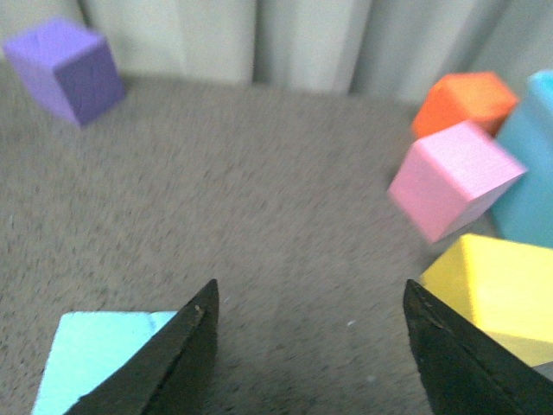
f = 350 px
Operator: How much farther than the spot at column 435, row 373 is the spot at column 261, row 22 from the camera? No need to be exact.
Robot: 0.25 m
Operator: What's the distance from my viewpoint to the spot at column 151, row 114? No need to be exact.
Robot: 0.35 m
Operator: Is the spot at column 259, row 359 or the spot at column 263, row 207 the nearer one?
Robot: the spot at column 259, row 359
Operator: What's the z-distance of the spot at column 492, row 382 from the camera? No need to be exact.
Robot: 0.06 m
